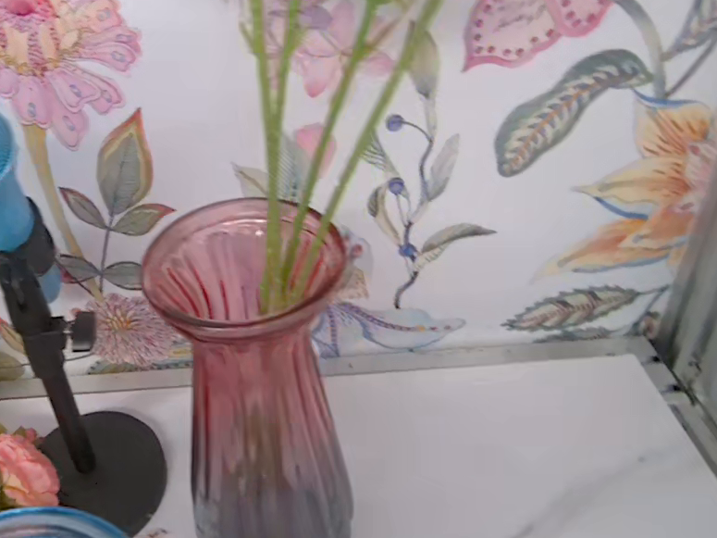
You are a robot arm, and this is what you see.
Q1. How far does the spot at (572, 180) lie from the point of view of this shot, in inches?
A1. 19.9 in

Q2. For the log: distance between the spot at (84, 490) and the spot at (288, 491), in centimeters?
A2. 17.4 cm

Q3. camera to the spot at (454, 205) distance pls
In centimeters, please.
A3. 50.1 cm

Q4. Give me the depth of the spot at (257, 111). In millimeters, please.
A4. 432 mm

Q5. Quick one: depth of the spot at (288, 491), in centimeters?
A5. 33.7 cm

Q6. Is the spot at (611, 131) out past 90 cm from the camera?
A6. no

